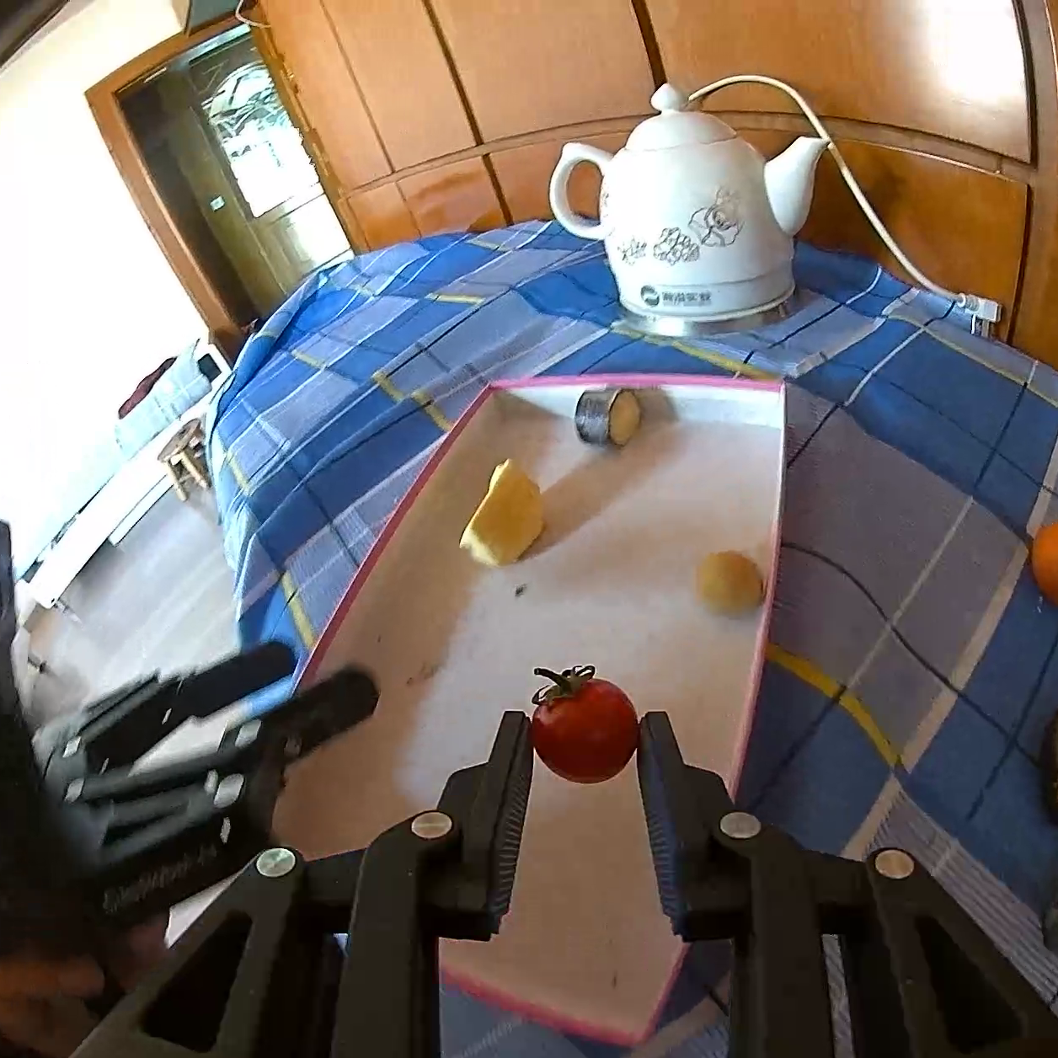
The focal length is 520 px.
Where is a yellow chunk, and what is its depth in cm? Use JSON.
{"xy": [507, 522], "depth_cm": 24.2}
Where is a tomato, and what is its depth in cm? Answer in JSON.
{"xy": [586, 728], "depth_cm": 11.3}
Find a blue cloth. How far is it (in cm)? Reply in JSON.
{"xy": [919, 667], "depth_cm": 18.0}
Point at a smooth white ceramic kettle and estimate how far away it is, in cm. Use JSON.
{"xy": [699, 218], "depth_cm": 27.4}
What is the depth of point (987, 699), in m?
0.164
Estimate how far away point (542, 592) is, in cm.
24.1
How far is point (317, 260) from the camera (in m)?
3.112
